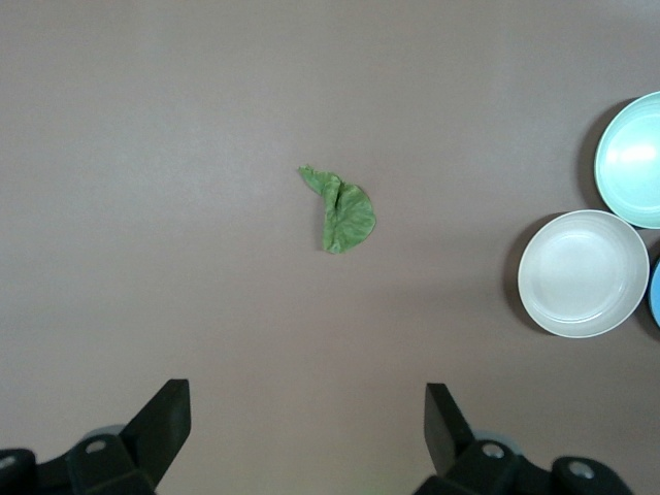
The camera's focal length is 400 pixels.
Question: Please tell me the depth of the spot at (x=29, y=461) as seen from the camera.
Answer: The depth is 0.106 meters.

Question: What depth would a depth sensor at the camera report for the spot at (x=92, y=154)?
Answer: About 0.610 meters from the camera.

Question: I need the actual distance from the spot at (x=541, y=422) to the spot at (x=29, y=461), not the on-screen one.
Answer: About 0.736 meters.

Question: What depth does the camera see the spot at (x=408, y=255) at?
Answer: Roughly 0.626 meters from the viewpoint.

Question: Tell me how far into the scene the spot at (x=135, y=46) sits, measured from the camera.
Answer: It's roughly 0.588 meters from the lens.

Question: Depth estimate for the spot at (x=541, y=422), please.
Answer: The spot at (x=541, y=422) sits about 0.660 meters away.

